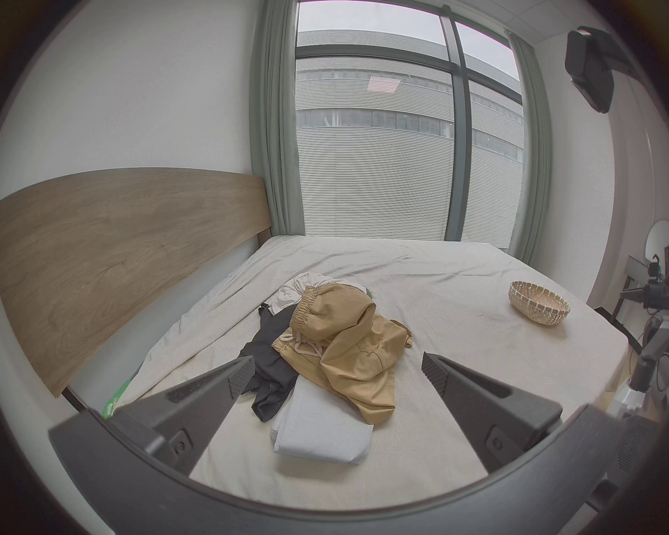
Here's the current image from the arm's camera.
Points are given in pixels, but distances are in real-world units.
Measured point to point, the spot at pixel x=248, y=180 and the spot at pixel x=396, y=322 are 113 cm apart.
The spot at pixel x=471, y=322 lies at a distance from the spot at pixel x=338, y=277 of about 53 cm.
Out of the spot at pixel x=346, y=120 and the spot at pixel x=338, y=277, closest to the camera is the spot at pixel x=338, y=277.
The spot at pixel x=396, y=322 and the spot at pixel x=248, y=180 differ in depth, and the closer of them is the spot at pixel x=396, y=322.
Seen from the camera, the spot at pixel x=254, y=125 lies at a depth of 104 cm.
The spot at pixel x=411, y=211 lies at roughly 144 cm from the camera.
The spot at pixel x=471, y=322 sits 48 cm from the camera.
